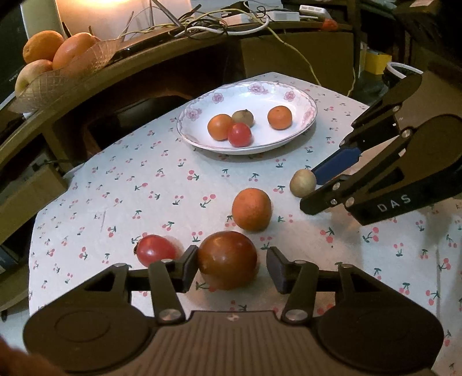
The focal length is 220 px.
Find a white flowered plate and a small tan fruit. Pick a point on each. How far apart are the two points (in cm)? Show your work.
White flowered plate: at (300, 95), depth ≈ 26.7 cm
Small tan fruit: at (303, 182), depth ≈ 18.1 cm
Difference in the image plane ≈ 13.5 cm
Depth difference = 26.7 − 18.1 = 8.6 cm
Total distance = √(difference in the image plane² + depth difference²) = √(13.5² + 8.6²) = 16.0 cm
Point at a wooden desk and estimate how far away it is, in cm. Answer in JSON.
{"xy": [173, 55], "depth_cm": 30.2}
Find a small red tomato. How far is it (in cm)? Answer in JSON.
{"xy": [154, 250], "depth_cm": 15.8}
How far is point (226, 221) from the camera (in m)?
0.195
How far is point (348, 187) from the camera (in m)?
0.122
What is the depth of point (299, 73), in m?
0.453
